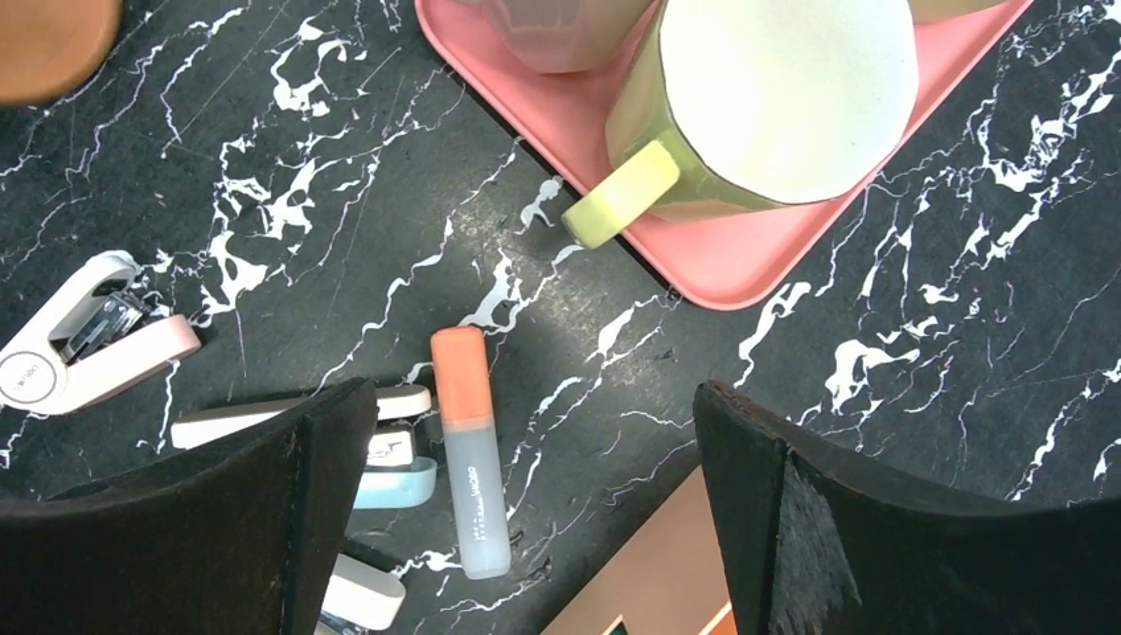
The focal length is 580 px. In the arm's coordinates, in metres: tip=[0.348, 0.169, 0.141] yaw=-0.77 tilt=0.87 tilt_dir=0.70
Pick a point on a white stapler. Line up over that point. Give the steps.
White stapler: at (85, 351)
Going straight down, the gripper lands at: (509, 357)
Error right in the picture ≈ -0.173 m
Error up in the picture ≈ 0.006 m
Picture right, in the arm's axes = (cos(yaw), sin(yaw)) = (cos(-0.77), sin(-0.77)) = (0.718, -0.696)
Picture up, in the arm's axes = (-sin(yaw), cos(yaw)) = (0.696, 0.718)
Move = error right * picture right + error up * picture up = -0.173 * (0.718, -0.696) + 0.006 * (0.696, 0.718) = (-0.120, 0.125) m
Goal = tip + move = (0.348, 0.169) + (-0.120, 0.125) = (0.228, 0.294) m
Distance to move = sqrt((-0.120)^2 + 0.125^2) = 0.173 m
Lined up before moving (within 0.02 m)? 0.173 >= 0.02, so no
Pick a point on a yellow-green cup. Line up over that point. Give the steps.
Yellow-green cup: at (766, 105)
Going straight down, the gripper lands at: (509, 357)
Error right in the picture ≈ 0.072 m
Error up in the picture ≈ 0.082 m
Picture right, in the arm's axes = (cos(yaw), sin(yaw)) = (cos(-0.77), sin(-0.77)) = (0.718, -0.696)
Picture up, in the arm's axes = (-sin(yaw), cos(yaw)) = (0.696, 0.718)
Move = error right * picture right + error up * picture up = 0.072 * (0.718, -0.696) + 0.082 * (0.696, 0.718) = (0.109, 0.009) m
Goal = tip + move = (0.348, 0.169) + (0.109, 0.009) = (0.457, 0.178) m
Distance to move = sqrt(0.109^2 + 0.009^2) = 0.109 m
Lined up before moving (within 0.02 m)? 0.109 >= 0.02, so no
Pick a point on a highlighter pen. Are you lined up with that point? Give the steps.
Highlighter pen: at (473, 451)
Going straight down, the gripper lands at: (509, 357)
Error right in the picture ≈ -0.017 m
Error up in the picture ≈ -0.041 m
Picture right, in the arm's axes = (cos(yaw), sin(yaw)) = (cos(-0.77), sin(-0.77)) = (0.718, -0.696)
Picture up, in the arm's axes = (-sin(yaw), cos(yaw)) = (0.696, 0.718)
Move = error right * picture right + error up * picture up = -0.017 * (0.718, -0.696) + (-0.041) * (0.696, 0.718) = (-0.041, -0.018) m
Goal = tip + move = (0.348, 0.169) + (-0.041, -0.018) = (0.307, 0.151) m
Distance to move = sqrt((-0.041)^2 + (-0.018)^2) = 0.045 m
Lined up (within 0.02 m)? 0.045 >= 0.02, so no
